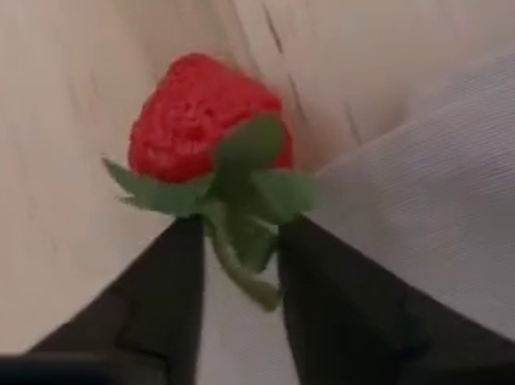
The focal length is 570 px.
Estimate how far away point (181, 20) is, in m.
0.14
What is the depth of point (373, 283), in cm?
7.6
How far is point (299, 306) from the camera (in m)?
0.09
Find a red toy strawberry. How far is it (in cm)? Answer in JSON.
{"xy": [208, 141], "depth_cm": 10.4}
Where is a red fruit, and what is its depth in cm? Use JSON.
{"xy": [208, 97], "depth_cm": 10.7}
